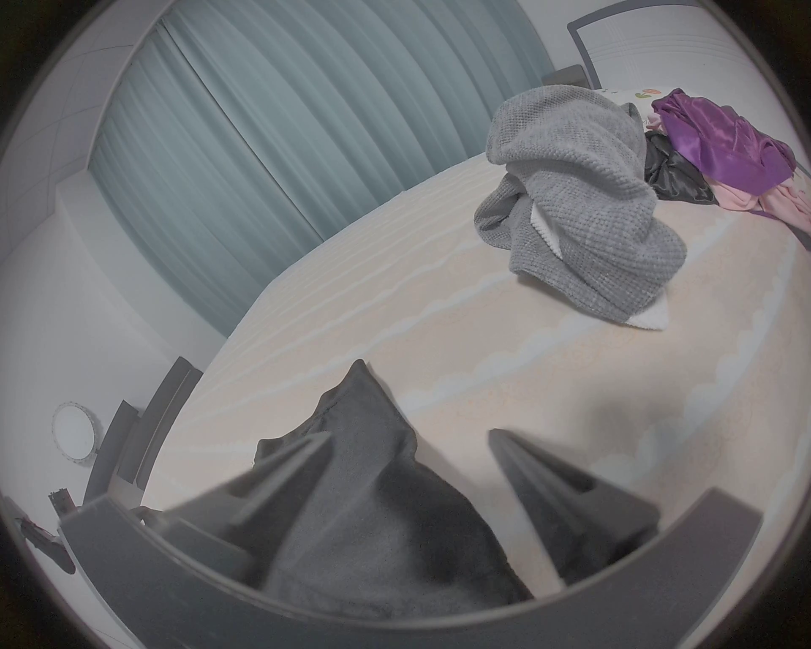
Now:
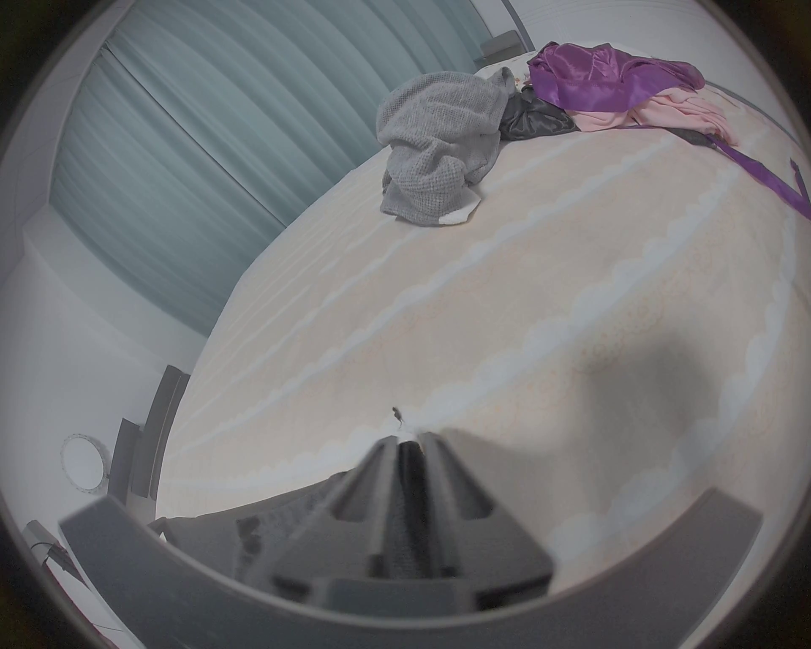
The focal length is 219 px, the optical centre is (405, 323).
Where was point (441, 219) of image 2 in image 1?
[632, 319]
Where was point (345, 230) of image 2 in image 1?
[418, 271]
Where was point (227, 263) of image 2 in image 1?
[257, 267]
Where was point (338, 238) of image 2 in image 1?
[408, 280]
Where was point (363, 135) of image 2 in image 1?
[415, 158]
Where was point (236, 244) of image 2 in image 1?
[269, 250]
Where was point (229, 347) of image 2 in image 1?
[240, 384]
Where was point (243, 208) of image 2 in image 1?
[282, 215]
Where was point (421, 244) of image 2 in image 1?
[598, 354]
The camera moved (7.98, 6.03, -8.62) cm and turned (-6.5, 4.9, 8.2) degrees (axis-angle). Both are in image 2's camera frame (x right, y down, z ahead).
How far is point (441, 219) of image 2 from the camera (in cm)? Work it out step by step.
Match in image 1: (632, 319)
Lens distortion: too large to triangulate
Depth by eye ≈ 17.7 cm
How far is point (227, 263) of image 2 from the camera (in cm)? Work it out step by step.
Match in image 1: (257, 267)
Lens distortion: too large to triangulate
Depth by eye ≈ 133.6 cm
